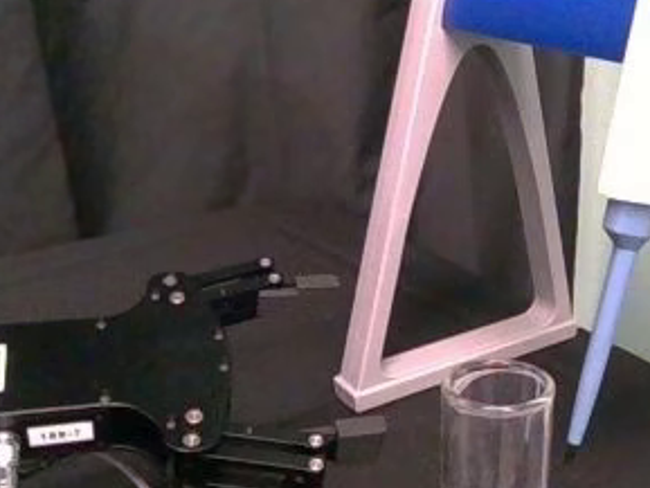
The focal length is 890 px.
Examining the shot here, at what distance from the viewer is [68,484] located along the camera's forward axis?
0.447 m

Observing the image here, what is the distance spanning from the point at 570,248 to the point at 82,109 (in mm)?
530

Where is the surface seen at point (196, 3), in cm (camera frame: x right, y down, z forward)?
(-10.1, -19.3, 72.8)

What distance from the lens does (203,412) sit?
1.009 feet

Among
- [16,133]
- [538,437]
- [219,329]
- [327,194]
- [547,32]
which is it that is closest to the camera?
[538,437]

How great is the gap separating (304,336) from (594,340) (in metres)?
0.272

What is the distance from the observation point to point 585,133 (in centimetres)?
90.2

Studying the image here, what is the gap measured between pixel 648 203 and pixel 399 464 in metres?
0.209

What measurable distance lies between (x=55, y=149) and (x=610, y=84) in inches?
20.52

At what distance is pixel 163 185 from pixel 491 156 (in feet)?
1.140

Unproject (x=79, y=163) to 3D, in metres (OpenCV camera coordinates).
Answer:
(-0.196, -0.065, 0.741)

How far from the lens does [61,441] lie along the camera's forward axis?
30.7 centimetres

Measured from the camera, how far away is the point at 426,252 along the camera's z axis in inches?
27.18

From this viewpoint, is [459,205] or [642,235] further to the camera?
[459,205]

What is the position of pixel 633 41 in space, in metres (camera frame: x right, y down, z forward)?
(0.106, -0.070, 0.296)

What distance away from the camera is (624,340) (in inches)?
39.03

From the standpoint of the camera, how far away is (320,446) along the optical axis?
0.314 metres

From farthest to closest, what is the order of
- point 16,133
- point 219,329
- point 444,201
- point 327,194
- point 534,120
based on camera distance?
point 444,201
point 327,194
point 16,133
point 534,120
point 219,329

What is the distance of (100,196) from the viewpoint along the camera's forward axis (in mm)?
759

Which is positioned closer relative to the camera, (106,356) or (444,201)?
(106,356)

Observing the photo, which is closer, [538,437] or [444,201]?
[538,437]

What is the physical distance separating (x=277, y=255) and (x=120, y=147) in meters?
0.169

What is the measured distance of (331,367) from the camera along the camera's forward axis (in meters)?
0.542
